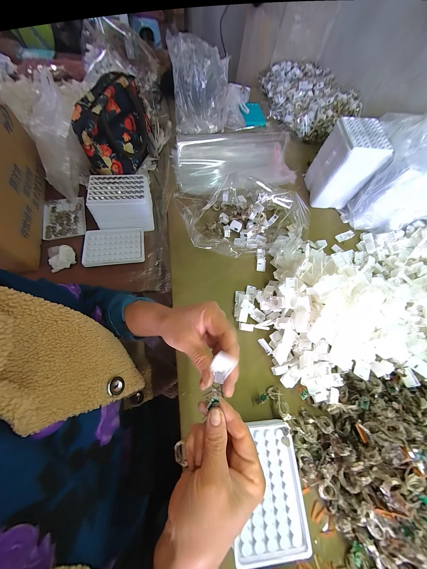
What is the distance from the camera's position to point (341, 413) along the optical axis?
30.9 centimetres

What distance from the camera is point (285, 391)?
0.329m

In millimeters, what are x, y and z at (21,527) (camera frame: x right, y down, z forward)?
(-155, 197, 151)

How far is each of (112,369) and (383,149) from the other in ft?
2.126

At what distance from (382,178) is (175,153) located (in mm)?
517

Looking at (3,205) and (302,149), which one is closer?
(3,205)

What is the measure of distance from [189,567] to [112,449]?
0.179 metres

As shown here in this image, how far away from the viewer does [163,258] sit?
45.5 centimetres

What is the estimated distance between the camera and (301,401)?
1.054 ft

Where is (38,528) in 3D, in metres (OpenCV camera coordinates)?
(-0.149, 0.209, 0.159)

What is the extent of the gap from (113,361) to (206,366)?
0.489 ft

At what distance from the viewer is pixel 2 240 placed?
1.105 ft

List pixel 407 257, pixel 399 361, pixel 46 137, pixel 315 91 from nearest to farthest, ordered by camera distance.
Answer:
1. pixel 399 361
2. pixel 46 137
3. pixel 407 257
4. pixel 315 91

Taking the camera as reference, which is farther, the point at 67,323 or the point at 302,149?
the point at 302,149

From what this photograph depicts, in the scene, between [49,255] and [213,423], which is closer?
[213,423]

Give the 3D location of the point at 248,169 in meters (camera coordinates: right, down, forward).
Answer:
(0.103, -0.338, 0.546)

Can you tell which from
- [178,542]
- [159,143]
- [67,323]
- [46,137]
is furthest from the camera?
[159,143]

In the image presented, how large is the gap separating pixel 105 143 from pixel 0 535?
0.611 m

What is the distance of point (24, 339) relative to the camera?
193 millimetres

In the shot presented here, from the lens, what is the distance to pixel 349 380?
0.341 metres

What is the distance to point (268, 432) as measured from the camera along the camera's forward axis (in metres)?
0.274

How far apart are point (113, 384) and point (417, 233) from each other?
27.35 inches

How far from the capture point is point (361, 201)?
0.442m
